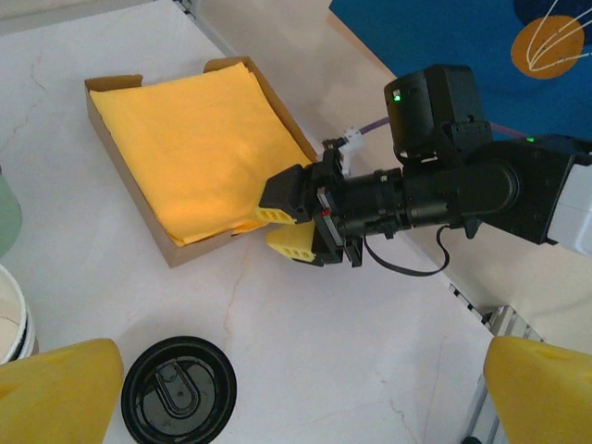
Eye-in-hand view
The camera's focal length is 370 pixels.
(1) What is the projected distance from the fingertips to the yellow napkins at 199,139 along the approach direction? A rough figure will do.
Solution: Still 34 centimetres.
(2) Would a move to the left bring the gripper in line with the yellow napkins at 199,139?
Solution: Yes.
